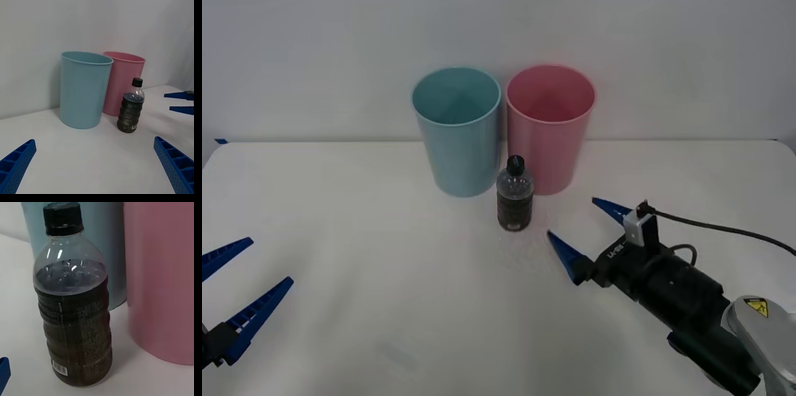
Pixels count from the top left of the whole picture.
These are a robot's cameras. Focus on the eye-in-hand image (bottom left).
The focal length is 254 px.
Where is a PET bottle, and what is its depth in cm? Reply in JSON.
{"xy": [72, 305], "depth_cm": 21.3}
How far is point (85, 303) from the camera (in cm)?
21.5
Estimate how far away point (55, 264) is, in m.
0.21
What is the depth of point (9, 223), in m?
0.69
